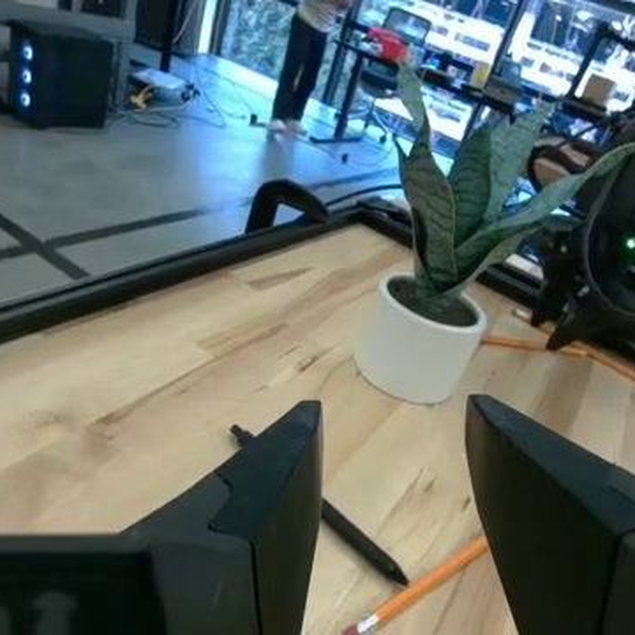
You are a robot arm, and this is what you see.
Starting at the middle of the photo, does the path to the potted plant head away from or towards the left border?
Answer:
away from
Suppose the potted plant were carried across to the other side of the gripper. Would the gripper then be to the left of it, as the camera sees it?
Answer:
no
